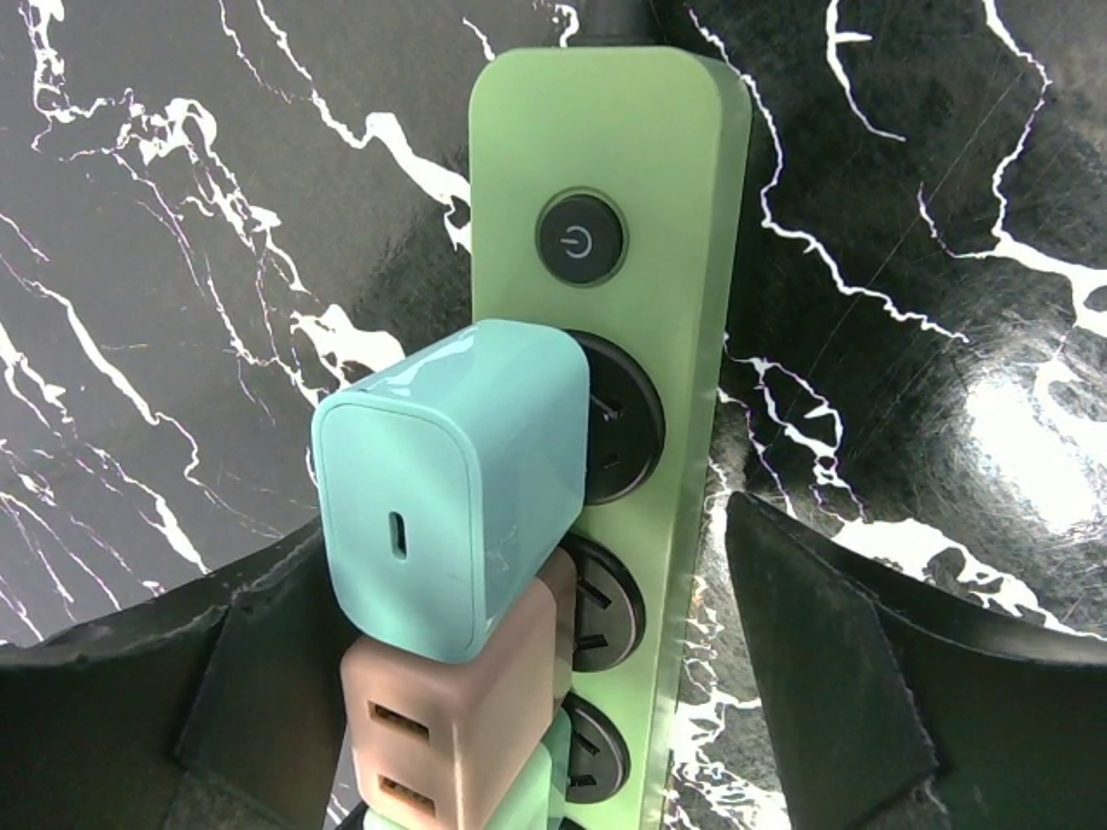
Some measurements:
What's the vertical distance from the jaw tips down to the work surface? 2.6 cm
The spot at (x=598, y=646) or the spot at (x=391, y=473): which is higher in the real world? the spot at (x=391, y=473)
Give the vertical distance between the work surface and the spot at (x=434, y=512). 7.6 cm
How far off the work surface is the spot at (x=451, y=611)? 7.7 cm
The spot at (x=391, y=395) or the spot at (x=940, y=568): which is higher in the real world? the spot at (x=391, y=395)
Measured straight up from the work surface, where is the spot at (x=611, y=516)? 2.9 cm
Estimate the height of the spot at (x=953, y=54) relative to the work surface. 0.0 cm
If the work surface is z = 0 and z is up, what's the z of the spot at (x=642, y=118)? 2.8 cm
